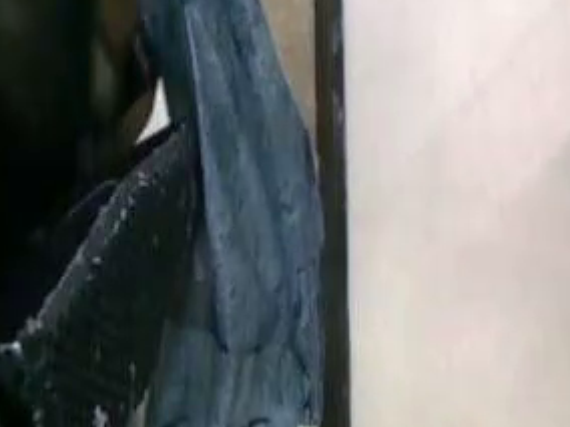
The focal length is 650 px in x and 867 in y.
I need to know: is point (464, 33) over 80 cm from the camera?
Nope.
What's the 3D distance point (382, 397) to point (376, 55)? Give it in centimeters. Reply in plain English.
The Euclidean distance from point (382, 397) to point (376, 55) measures 22.2 cm.
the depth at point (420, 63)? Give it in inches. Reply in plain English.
The distance between the lens and point (420, 63) is 19.4 in.
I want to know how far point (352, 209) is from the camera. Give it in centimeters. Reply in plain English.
The estimated depth of point (352, 209) from the camera is 57.7 cm.
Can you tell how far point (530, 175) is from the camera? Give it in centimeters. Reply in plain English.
The camera is separated from point (530, 175) by 35.2 cm.
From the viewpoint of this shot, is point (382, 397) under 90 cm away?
Yep.
